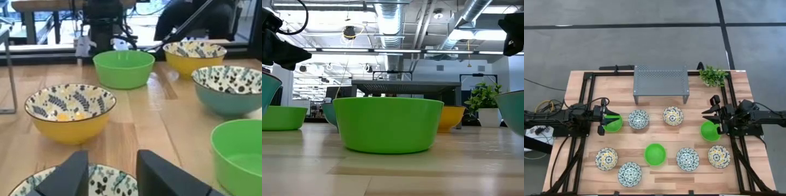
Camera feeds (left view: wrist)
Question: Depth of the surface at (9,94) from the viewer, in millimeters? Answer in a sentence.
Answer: The surface at (9,94) sits 553 millimeters from the camera.

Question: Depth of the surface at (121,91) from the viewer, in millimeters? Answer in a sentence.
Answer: The surface at (121,91) sits 579 millimeters from the camera.

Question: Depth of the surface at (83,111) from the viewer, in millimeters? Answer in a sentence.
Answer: The surface at (83,111) sits 455 millimeters from the camera.

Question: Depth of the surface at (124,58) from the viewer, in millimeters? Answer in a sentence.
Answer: The surface at (124,58) sits 657 millimeters from the camera.

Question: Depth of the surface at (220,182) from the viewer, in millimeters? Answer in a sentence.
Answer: The surface at (220,182) sits 339 millimeters from the camera.

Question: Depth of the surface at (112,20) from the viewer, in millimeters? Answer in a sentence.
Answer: The surface at (112,20) sits 701 millimeters from the camera.

